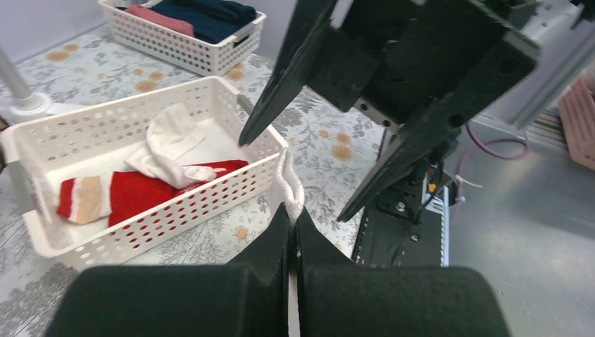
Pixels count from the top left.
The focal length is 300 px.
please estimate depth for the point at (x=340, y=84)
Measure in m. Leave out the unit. 0.207
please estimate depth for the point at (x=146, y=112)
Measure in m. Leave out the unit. 0.465
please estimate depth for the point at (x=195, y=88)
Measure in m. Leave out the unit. 0.497
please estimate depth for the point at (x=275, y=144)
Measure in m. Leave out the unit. 0.434
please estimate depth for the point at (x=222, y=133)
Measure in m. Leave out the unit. 0.537
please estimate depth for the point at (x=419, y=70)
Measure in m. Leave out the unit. 0.173
